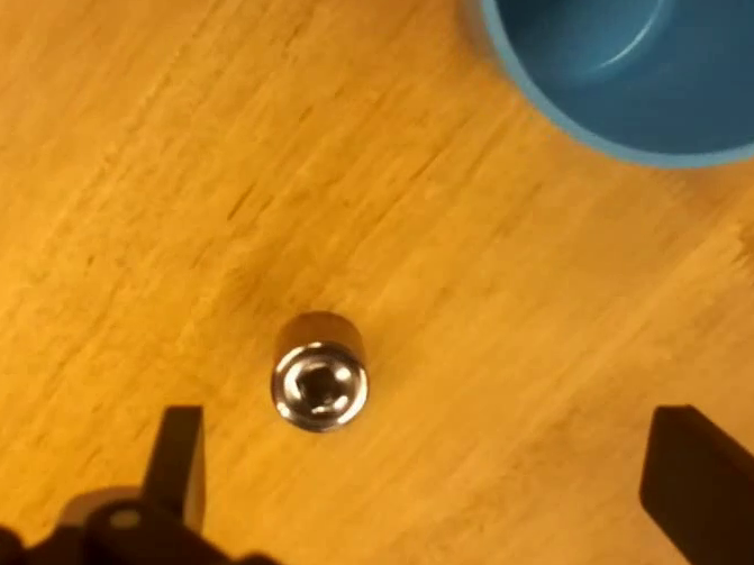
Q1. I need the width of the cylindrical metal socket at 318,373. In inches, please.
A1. 1.0

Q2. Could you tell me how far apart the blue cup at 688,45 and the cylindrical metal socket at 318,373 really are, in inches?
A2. 4.8

